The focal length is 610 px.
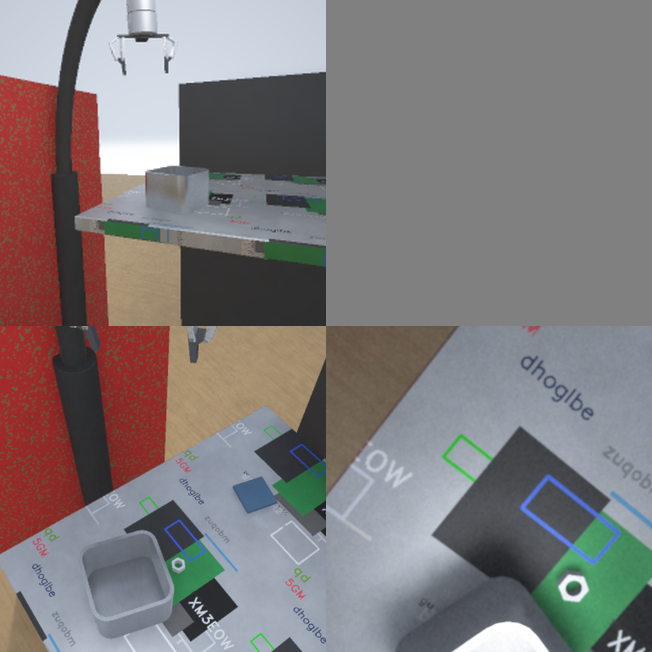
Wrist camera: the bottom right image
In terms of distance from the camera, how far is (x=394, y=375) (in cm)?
124.2

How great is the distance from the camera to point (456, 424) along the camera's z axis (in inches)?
16.37

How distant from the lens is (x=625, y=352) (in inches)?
16.07

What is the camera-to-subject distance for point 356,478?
16.61 inches

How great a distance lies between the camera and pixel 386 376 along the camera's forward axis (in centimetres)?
124.2

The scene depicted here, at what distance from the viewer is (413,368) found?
1240mm

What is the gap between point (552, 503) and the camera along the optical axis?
0.430 meters

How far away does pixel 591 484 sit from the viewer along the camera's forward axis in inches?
16.84

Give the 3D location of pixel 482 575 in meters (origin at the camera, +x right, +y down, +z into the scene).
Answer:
(-0.005, 0.062, 0.440)

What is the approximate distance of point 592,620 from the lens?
451 millimetres
